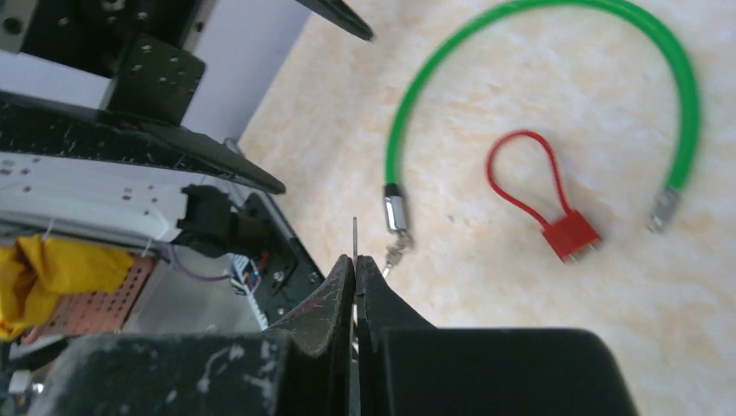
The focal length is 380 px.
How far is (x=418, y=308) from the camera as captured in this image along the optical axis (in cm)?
39.3

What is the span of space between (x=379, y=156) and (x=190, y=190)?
0.852 ft

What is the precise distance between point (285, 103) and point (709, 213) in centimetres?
60.4

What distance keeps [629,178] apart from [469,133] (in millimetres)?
160

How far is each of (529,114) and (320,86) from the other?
1.194 ft

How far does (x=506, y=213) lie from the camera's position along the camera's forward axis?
14.00 inches

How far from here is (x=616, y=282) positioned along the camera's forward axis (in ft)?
0.933

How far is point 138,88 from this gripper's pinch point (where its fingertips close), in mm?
140

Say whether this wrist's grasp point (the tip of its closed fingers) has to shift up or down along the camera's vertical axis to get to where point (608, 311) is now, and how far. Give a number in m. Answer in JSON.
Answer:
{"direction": "down", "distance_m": 0.057}

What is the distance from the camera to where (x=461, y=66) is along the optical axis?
17.20 inches

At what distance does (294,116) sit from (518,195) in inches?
16.84

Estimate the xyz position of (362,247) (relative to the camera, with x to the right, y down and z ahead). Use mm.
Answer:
(-7, 46, 468)

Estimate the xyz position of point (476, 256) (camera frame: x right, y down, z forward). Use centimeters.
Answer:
(10.6, 4.4, 36.5)

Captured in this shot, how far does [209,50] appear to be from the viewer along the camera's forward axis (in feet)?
2.263

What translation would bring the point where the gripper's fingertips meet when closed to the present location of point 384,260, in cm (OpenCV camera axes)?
(2.2, 3.8, 29.1)

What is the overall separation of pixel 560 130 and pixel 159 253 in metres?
0.840

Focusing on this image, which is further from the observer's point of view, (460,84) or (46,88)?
(46,88)

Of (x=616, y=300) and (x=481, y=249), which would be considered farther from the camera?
(x=481, y=249)

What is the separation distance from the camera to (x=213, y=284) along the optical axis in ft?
2.228

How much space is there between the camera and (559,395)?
30 millimetres

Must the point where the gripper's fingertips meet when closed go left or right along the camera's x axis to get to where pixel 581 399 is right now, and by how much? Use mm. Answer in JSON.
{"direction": "right", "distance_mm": 21}

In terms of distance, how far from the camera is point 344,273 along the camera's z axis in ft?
0.386

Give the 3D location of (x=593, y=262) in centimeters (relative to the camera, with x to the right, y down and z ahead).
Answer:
(18.0, 4.1, 29.8)

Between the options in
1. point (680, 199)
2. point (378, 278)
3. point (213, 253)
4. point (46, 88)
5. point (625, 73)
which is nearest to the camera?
point (378, 278)

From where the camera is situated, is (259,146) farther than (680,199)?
Yes

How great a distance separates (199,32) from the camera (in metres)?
0.201

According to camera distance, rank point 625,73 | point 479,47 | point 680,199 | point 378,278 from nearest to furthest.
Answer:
1. point 378,278
2. point 680,199
3. point 625,73
4. point 479,47
